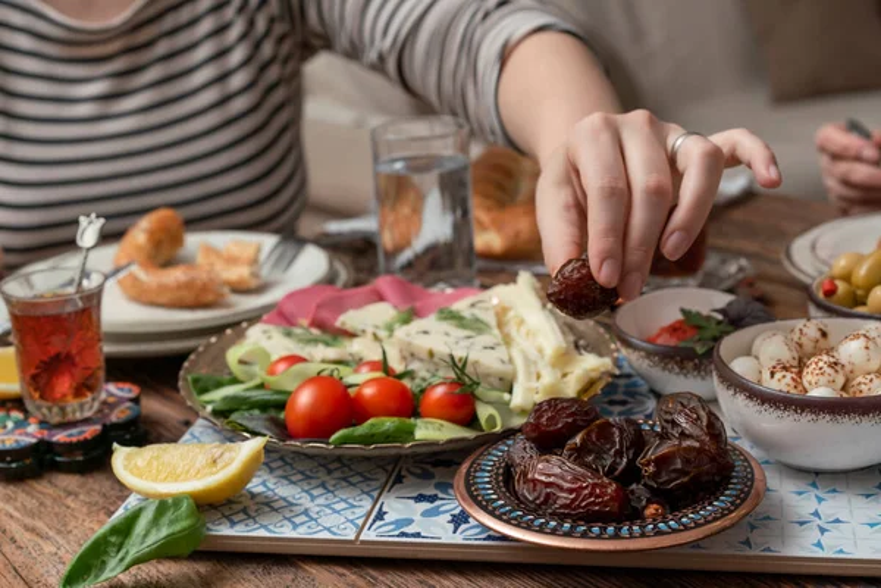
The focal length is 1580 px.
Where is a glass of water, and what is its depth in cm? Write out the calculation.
Pixel: (425, 200)
Opposite edges: (416, 118), (433, 285)
Apparent size = √((433 − 416)² + (285 − 118)²) = 168 px
Actual size ≈ 10.7 cm
Depth = focal length × actual size ÷ apparent size = 1580 × 10.7 ÷ 168 = 100.6 cm
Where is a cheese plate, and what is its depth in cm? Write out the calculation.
Pixel: (414, 360)
Opposite edges: (179, 387), (614, 352)
Apparent size = √((614 − 179)² + (387 − 352)²) = 436 px
Actual size ≈ 22.4 cm
Depth = focal length × actual size ÷ apparent size = 1580 × 22.4 ÷ 436 = 81.2 cm
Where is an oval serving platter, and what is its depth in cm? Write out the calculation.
Pixel: (231, 335)
Opposite edges: (187, 402), (610, 375)
Apparent size = √((610 − 187)² + (402 − 375)²) = 424 px
Actual size ≈ 22.9 cm
Depth = focal length × actual size ÷ apparent size = 1580 × 22.9 ÷ 424 = 85.3 cm
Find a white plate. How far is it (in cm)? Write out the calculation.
Pixel: (210, 316)
Opposite edges: (22, 269), (328, 269)
Apparent size = 328 − 22 = 306 px
Actual size ≈ 18.2 cm
Depth = focal length × actual size ÷ apparent size = 1580 × 18.2 ÷ 306 = 94.0 cm
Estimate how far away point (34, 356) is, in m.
0.80
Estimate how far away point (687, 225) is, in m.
0.73
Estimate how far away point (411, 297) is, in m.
0.90
